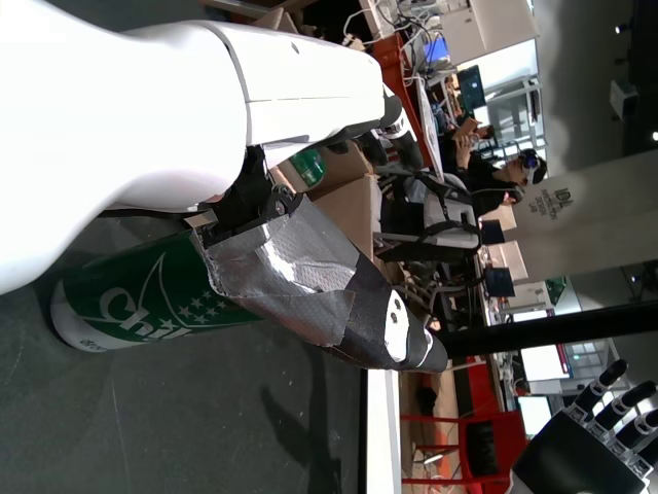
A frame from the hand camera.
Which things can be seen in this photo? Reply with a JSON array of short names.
["green can", "robot hand", "dark tabletop", "cardboard box", "chairs", "monitors", "people"]
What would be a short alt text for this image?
Robot hand beside a can in a lab
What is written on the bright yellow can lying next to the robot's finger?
The can is green, not yellow; it reads "Chil", partly hidden.
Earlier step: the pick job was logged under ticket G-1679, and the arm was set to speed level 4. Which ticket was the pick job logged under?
G-1679
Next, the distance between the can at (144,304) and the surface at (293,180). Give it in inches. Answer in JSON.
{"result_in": 12.2}
